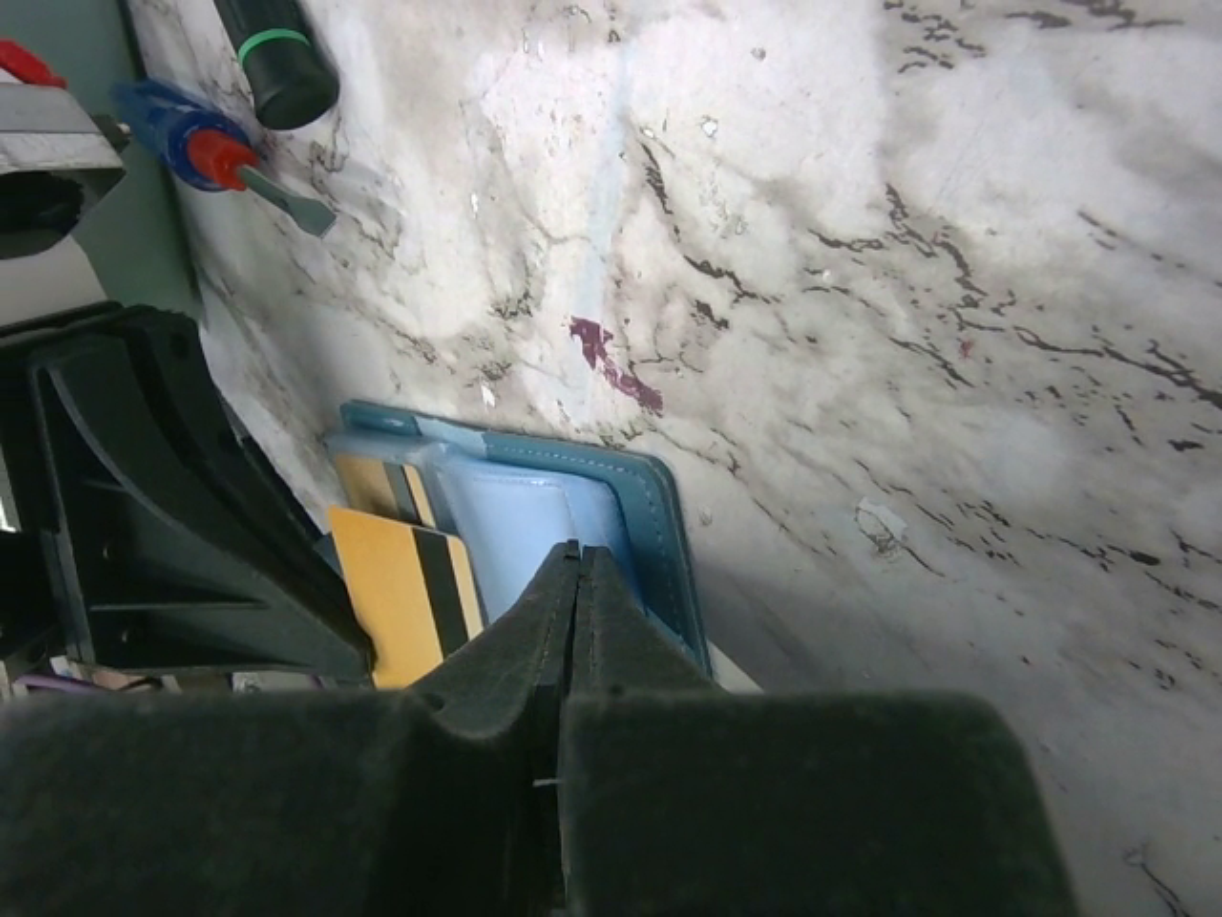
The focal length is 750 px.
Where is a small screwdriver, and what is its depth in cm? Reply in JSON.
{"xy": [193, 138], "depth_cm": 22.2}
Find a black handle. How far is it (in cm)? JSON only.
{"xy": [294, 86], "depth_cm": 16.7}
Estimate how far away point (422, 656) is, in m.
0.220
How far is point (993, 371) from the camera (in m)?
0.081
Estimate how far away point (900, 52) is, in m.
0.076
